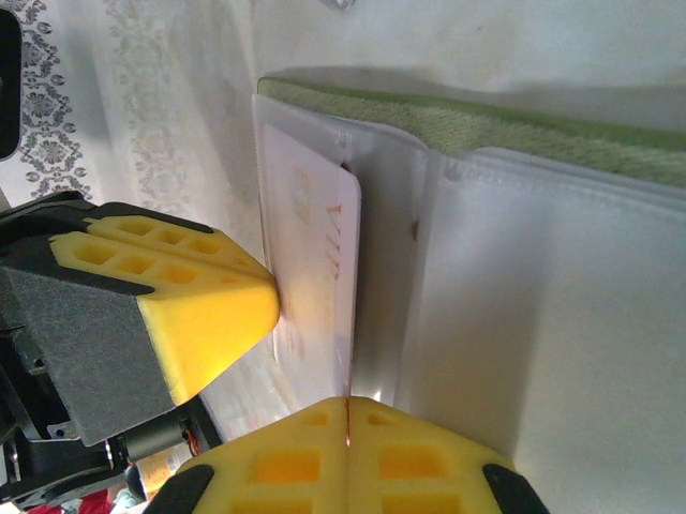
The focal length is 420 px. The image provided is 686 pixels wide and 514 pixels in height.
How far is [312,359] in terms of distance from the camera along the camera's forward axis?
12.0 centimetres

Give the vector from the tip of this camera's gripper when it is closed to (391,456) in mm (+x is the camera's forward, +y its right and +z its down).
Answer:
(-22, 8, -2)

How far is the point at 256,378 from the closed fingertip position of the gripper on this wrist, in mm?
124

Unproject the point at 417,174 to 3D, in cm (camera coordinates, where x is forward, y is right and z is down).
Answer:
(7.9, 1.4, -1.6)

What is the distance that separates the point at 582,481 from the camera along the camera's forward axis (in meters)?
0.065

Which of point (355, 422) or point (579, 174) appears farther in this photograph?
point (355, 422)

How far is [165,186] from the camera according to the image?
300 millimetres

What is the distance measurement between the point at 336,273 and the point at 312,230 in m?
0.014

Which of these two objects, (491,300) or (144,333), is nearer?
(491,300)

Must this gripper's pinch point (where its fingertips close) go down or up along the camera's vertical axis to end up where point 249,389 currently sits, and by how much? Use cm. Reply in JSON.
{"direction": "down", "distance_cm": 3.4}

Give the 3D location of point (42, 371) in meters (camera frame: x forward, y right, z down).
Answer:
(0.120, -0.086, 0.031)

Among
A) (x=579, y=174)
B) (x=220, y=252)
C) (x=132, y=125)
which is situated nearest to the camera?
(x=579, y=174)

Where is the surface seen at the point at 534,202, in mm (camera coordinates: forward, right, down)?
(62, 28, -9)

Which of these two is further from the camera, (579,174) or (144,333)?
(144,333)

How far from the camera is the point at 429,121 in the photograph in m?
0.075

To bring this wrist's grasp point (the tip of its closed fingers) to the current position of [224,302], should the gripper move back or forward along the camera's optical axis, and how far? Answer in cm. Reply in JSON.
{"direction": "forward", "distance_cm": 2.3}

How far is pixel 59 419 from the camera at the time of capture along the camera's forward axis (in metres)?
0.132

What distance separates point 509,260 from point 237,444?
5.4 cm

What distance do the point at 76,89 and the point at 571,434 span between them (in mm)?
678

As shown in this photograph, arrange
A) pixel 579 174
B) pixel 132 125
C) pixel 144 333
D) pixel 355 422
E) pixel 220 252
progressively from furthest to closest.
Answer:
pixel 132 125, pixel 220 252, pixel 144 333, pixel 355 422, pixel 579 174

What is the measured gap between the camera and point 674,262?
49 mm

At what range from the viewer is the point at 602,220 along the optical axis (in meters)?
0.054

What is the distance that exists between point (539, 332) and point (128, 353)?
0.099m

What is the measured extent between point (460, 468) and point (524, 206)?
0.041 meters

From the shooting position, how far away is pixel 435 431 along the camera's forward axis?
7.5 centimetres

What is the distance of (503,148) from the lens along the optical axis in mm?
64

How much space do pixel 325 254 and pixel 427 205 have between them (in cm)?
2.9
